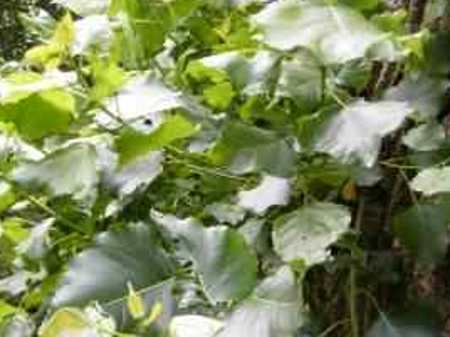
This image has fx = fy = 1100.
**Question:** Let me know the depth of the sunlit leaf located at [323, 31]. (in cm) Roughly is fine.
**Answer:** Around 72 cm.

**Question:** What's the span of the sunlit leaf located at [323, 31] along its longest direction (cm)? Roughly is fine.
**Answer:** 9 cm, roughly.

